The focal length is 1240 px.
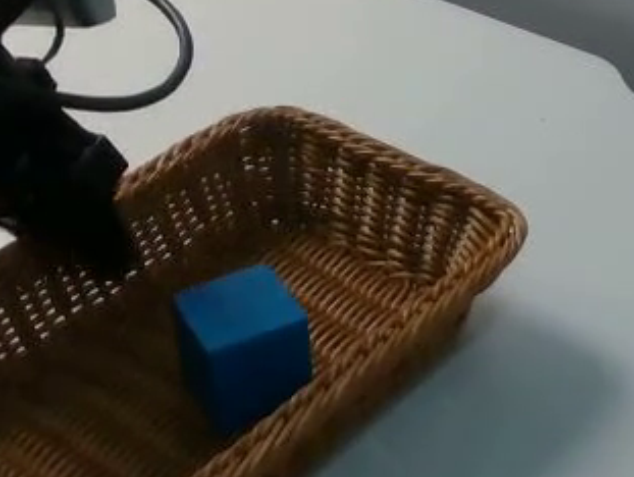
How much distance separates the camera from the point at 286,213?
2.348ft

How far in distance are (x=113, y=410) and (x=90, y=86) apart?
1.091 feet

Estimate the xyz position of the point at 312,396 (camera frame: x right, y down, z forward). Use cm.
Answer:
(-0.2, 6.7, 51.9)

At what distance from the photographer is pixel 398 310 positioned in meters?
0.647

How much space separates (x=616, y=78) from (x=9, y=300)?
452mm

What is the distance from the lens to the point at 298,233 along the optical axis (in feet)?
2.323

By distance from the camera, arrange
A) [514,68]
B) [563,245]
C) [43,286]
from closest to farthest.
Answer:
[43,286] < [563,245] < [514,68]

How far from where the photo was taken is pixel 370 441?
586 millimetres

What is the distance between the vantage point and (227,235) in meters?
0.698

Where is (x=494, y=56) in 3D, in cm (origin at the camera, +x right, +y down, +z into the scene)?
(12.5, -12.8, 88.3)

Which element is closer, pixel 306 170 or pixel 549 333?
pixel 549 333

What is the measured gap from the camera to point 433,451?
1.901 ft

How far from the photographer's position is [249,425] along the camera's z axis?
0.577 meters

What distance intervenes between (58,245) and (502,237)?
21.4 cm

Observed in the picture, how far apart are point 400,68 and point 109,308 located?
32.2 cm

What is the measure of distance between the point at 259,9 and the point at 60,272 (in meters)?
0.387

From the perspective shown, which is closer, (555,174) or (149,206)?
(149,206)

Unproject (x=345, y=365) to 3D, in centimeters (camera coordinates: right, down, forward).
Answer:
(1.2, 5.5, 53.3)

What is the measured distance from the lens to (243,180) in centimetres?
70.3

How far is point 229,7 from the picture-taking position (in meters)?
0.956

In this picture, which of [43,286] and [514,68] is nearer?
[43,286]

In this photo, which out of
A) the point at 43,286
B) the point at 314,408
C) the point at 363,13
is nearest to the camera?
the point at 314,408

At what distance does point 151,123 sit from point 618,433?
1.269ft
